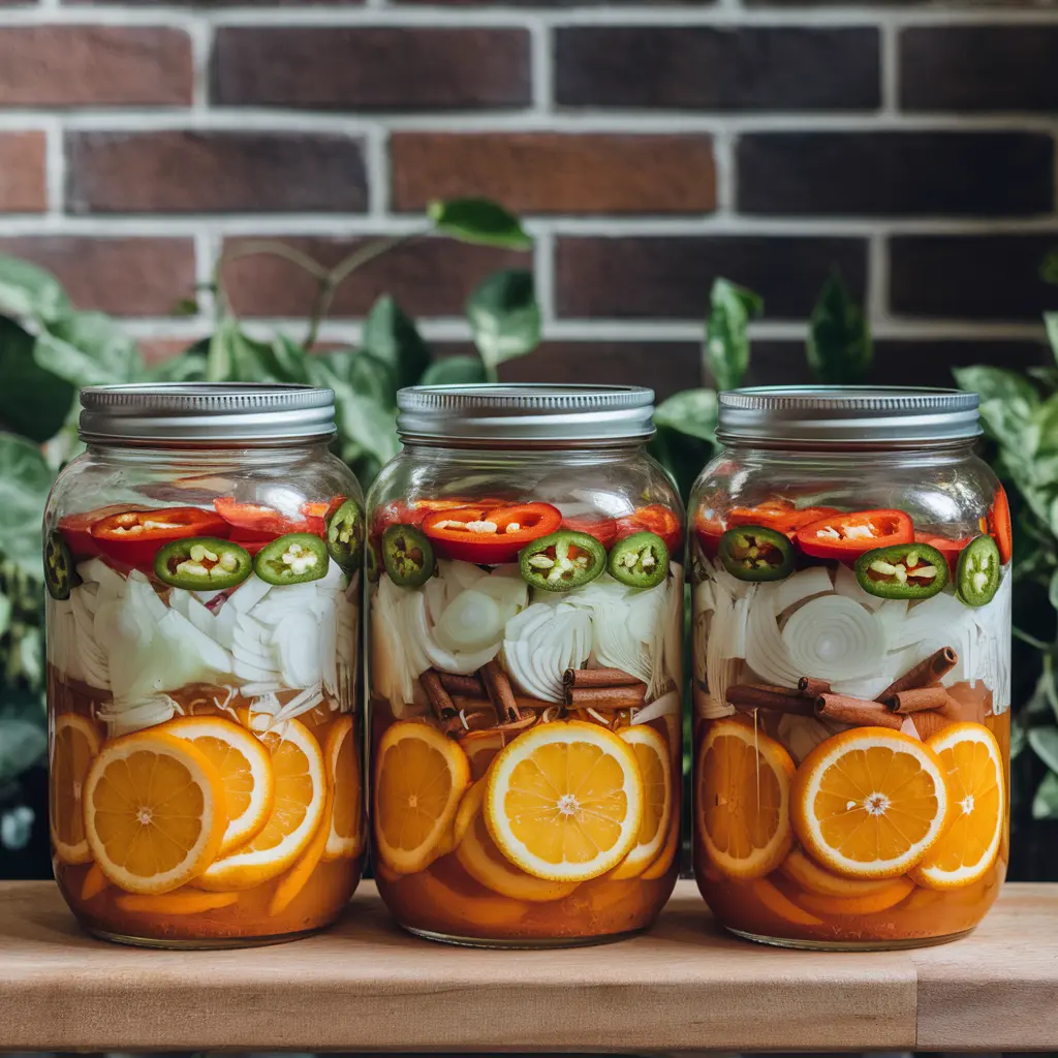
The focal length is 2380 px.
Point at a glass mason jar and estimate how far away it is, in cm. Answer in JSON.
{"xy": [206, 664], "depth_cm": 88.2}
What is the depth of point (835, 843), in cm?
88.1
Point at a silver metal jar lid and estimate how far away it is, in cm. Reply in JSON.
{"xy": [845, 415], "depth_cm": 88.1}
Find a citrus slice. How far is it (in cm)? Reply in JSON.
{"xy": [284, 808], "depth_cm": 89.5}
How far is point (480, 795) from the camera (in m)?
0.887
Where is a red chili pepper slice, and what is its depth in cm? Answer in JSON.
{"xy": [487, 537], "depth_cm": 87.6}
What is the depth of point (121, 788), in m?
0.892
